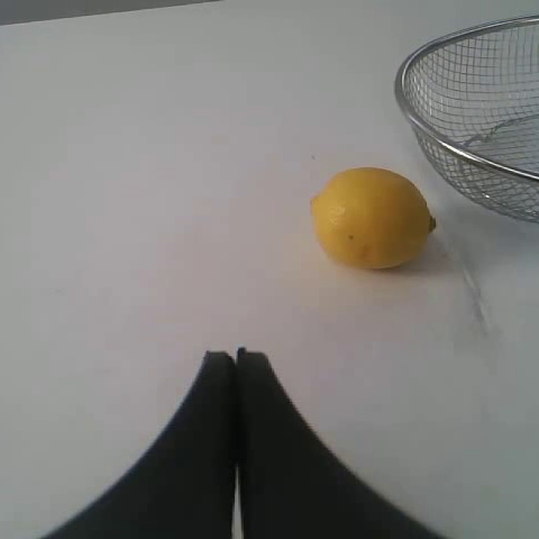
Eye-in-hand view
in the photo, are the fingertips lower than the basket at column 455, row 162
Yes.

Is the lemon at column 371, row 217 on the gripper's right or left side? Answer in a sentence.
In the photo, the lemon at column 371, row 217 is found to the right of the gripper.

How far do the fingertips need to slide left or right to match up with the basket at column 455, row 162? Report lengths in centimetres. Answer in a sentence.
With respect to the gripper tips, the lateral displacement of the basket at column 455, row 162 is 12.3 centimetres to the right.

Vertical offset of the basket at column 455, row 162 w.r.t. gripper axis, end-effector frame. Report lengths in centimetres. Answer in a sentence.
Aligning the fingers with the basket at column 455, row 162, as seen in the wrist camera, takes a vertical move of 0.7 centimetres up.

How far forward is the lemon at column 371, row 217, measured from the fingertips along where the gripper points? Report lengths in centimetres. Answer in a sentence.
The gripper's remaining advance to be level with the lemon at column 371, row 217 is 16.5 centimetres.

